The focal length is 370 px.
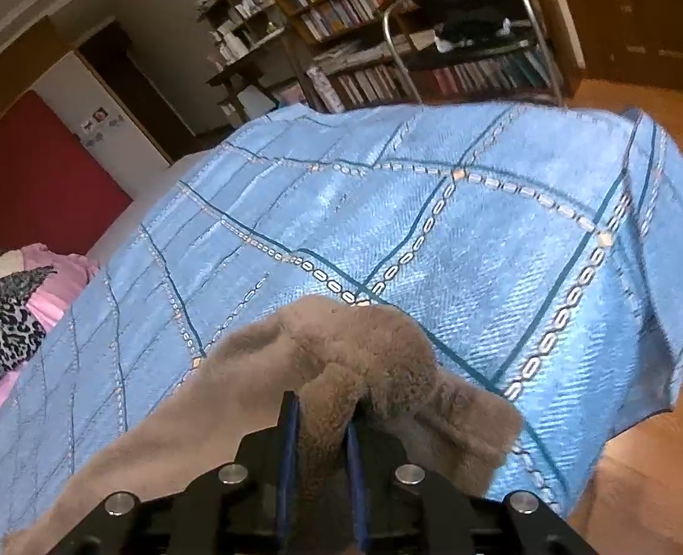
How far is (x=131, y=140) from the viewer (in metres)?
3.27

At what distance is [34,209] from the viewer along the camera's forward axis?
2.52m

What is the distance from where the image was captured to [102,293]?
2.152 feet

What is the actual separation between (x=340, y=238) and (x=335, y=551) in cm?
23.7

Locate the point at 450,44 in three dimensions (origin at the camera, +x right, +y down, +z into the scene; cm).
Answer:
(37.4, -78.8, 103.6)

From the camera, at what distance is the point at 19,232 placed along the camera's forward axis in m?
2.47

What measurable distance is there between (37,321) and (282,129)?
1003 millimetres

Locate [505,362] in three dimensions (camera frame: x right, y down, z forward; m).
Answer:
(0.081, 0.040, 0.167)

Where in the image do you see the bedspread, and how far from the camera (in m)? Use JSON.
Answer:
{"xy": [447, 223], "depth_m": 0.253}

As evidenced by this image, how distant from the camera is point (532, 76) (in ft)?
4.70

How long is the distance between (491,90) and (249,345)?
6.532 ft

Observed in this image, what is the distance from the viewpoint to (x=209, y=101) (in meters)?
3.78

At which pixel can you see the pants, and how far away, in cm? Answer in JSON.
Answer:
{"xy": [362, 350], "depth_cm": 12.5}

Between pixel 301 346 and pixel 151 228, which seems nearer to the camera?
pixel 301 346

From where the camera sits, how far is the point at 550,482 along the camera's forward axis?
0.14m

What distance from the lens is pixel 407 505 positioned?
6.6cm

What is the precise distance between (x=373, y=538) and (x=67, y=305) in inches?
54.16

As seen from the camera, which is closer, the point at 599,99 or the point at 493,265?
the point at 493,265

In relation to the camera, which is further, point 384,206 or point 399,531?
point 384,206

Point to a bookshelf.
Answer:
(386, 0)
